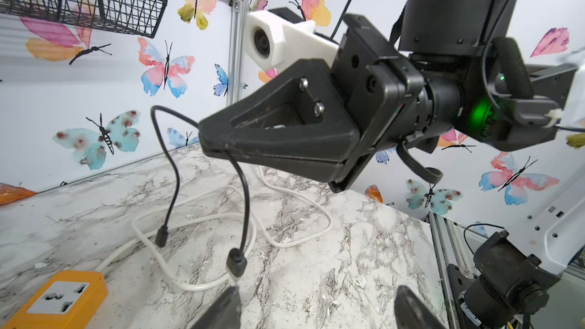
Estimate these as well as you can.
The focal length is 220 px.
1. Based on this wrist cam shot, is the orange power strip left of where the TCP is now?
yes
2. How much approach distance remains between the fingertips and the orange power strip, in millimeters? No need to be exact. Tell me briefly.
80 mm in the pointing direction.
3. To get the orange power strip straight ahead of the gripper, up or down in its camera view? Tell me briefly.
Down.
